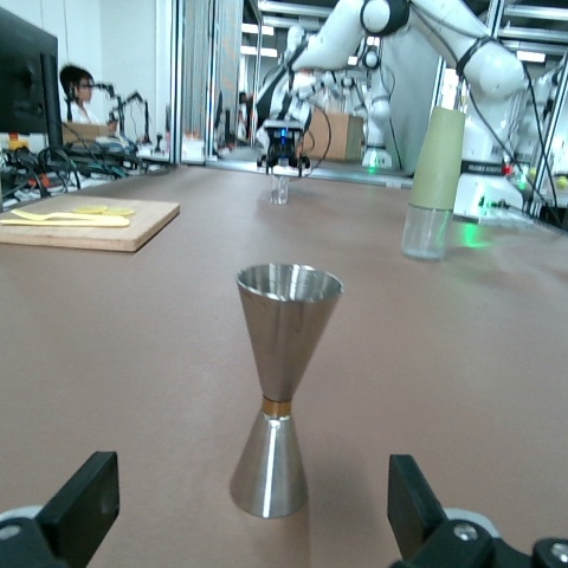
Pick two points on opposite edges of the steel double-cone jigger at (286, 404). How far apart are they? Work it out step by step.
Real size ~ 12.1 cm
Opposite edges: (283, 516), (290, 265)
Size in pixels = sqrt((290 - 283)**2 + (516 - 265)**2) = 251 px
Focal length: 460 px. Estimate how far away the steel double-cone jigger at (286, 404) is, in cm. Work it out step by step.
Depth = focal length * real size / size in pixels = 460 * 12.1 / 251 = 22.2 cm
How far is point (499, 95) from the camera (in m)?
1.021
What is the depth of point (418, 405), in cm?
32.5
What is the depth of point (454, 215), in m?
1.195
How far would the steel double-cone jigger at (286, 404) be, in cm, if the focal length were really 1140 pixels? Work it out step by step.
Depth = focal length * real size / size in pixels = 1140 * 12.1 / 251 = 55.0 cm
